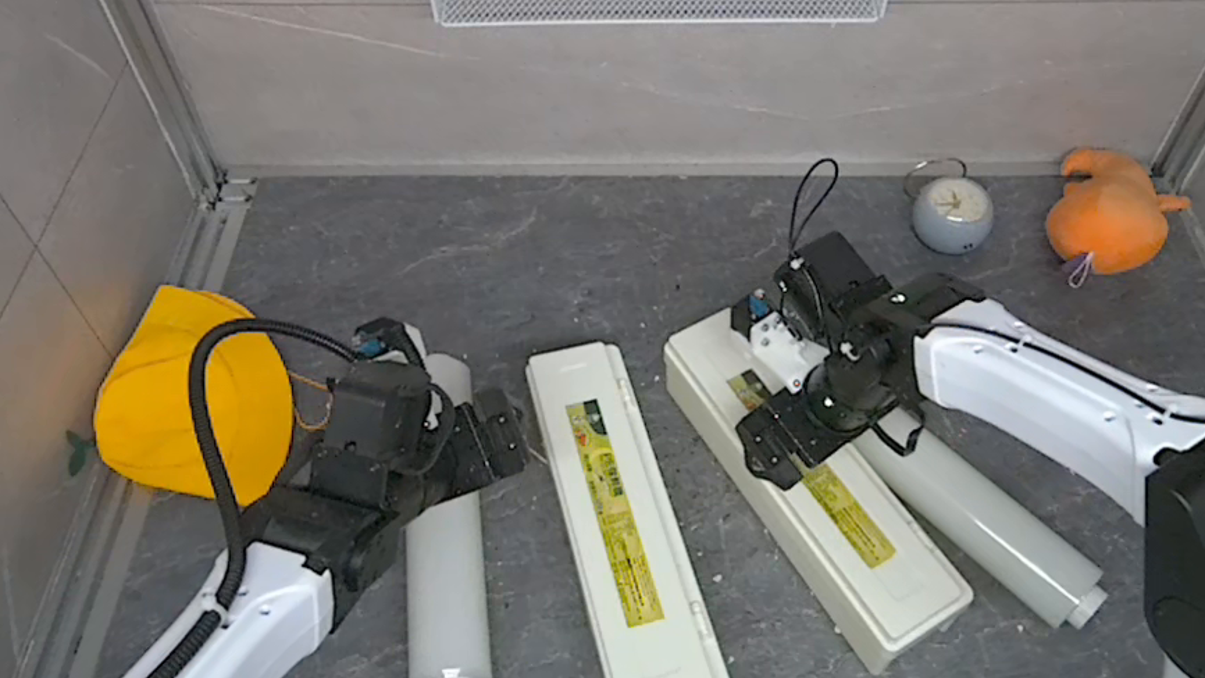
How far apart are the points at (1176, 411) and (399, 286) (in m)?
0.810
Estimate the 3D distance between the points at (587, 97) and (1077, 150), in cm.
60.1
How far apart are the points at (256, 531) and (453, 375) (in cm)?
42.2
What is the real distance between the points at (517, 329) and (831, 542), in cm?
41.5
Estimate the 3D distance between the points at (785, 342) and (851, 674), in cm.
29.0
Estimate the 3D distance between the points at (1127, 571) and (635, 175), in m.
0.671
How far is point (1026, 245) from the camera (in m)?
1.160
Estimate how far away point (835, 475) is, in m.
0.876
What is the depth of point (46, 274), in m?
0.957
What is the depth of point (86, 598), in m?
0.931
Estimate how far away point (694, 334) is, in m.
0.971
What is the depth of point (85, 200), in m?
1.013
